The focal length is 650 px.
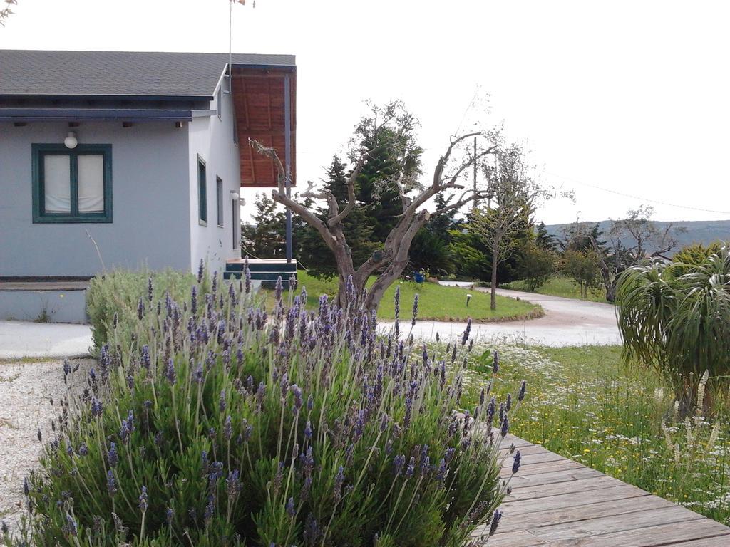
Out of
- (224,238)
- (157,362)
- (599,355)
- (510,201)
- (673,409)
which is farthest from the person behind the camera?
(510,201)

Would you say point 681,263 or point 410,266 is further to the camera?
point 410,266

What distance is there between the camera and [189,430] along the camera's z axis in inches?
80.0

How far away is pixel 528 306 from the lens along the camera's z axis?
23312 millimetres

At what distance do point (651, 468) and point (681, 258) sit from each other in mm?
4387

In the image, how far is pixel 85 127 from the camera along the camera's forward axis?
12312mm

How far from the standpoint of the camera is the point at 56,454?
248cm

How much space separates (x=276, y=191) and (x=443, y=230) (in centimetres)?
2243

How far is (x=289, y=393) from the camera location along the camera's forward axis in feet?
7.32

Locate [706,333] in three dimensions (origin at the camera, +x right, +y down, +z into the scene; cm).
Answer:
(294, 52, 554)

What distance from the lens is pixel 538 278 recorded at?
33969 millimetres

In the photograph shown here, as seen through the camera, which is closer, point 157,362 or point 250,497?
point 250,497

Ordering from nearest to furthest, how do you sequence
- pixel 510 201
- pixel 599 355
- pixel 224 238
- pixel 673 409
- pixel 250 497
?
pixel 250 497, pixel 673 409, pixel 599 355, pixel 224 238, pixel 510 201

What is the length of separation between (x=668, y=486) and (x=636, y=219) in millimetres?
30434

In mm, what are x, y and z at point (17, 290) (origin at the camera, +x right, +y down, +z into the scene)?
(-6099, 307, 11320)

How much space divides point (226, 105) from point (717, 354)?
14.0 m

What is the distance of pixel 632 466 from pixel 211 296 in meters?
3.17

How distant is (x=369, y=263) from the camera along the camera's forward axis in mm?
10617

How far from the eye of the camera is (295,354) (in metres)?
2.59

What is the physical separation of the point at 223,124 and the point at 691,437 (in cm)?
1438

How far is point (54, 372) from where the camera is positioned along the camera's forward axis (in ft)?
22.6

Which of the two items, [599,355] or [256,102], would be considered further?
[256,102]

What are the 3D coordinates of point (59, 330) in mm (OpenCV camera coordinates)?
(-4921, 913, 10391)
